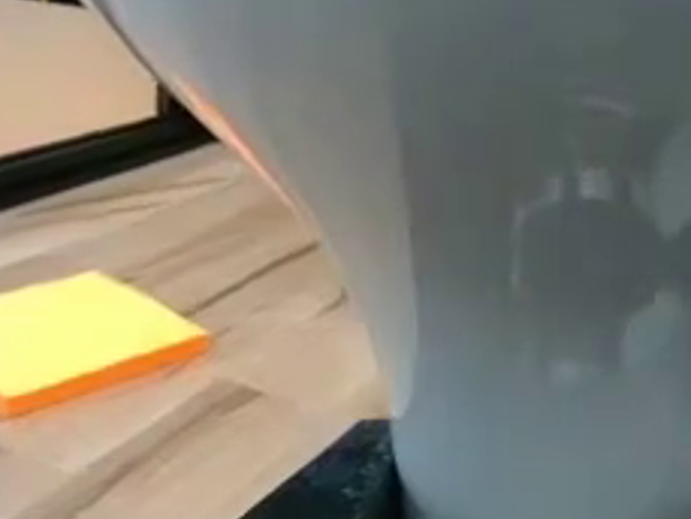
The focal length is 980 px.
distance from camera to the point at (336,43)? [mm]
62
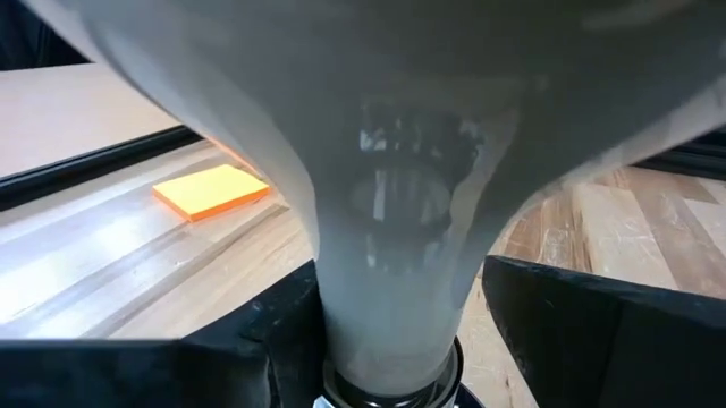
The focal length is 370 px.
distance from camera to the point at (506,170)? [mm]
59
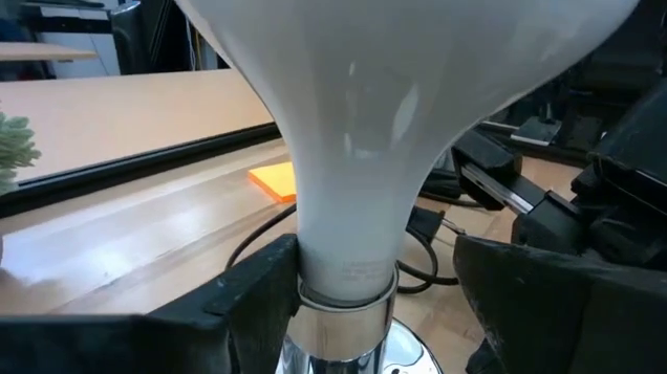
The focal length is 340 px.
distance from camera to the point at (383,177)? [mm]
82
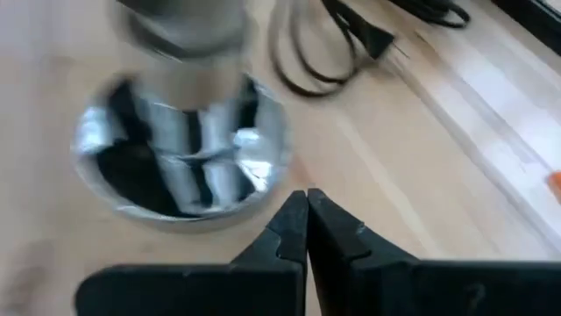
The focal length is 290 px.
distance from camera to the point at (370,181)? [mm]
165
